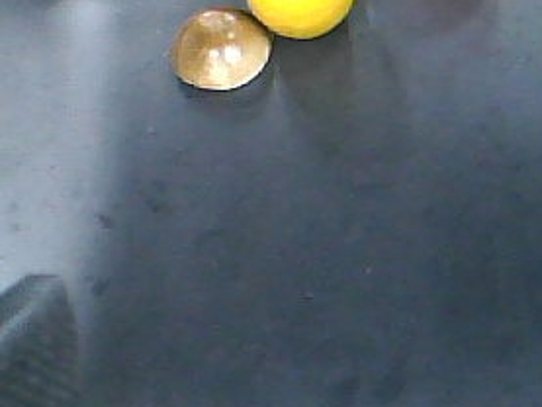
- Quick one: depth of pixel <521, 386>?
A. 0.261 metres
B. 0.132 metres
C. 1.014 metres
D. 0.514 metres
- D
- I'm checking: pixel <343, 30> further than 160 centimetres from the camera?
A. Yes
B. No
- B
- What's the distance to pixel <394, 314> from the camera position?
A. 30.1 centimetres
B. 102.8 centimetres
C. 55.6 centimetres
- C
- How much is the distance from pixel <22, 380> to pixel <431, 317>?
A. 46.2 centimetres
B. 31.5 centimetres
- A
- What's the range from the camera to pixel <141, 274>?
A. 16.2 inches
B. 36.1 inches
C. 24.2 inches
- C
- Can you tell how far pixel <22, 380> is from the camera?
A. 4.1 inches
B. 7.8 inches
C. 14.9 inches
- A
